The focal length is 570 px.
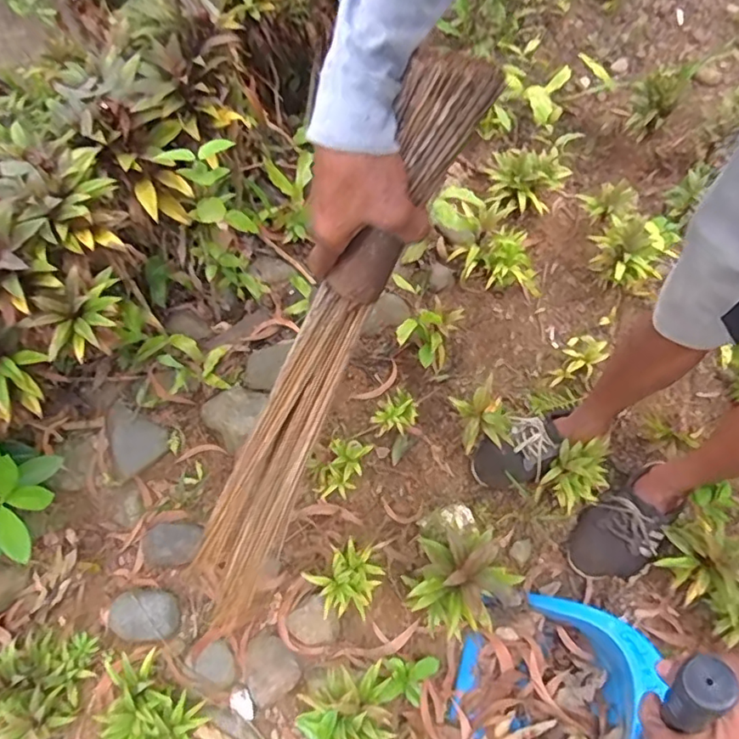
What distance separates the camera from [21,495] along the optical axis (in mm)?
840

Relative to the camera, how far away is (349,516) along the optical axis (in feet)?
3.22

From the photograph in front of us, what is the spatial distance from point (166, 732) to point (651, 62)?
197.5cm

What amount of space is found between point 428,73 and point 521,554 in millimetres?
810

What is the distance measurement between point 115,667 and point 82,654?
5.5cm

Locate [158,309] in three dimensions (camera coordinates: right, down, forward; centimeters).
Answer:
(-42.1, -12.0, 114.0)

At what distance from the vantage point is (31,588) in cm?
101.0

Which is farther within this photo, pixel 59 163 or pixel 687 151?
pixel 687 151

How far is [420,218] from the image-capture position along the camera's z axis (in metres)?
0.41

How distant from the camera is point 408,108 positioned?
38.6 centimetres

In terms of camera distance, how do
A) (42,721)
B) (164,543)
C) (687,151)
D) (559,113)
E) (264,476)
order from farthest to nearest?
1. (559,113)
2. (687,151)
3. (164,543)
4. (42,721)
5. (264,476)

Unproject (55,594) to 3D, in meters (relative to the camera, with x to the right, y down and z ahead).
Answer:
(-0.538, 0.385, 0.979)

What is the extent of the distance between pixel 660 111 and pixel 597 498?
2.816ft

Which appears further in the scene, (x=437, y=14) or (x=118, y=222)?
(x=118, y=222)

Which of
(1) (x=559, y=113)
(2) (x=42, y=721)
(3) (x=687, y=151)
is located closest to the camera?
(2) (x=42, y=721)

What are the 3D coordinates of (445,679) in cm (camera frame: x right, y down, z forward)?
(11.8, 48.0, 88.5)

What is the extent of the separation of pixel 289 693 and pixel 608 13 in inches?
79.89

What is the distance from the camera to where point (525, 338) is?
1165 mm

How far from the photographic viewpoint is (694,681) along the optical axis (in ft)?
1.05

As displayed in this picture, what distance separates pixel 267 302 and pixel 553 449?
2.066 feet

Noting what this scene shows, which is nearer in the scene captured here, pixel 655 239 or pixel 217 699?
pixel 217 699

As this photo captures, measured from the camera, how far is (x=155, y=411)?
42.72 inches

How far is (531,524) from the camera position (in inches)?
38.51
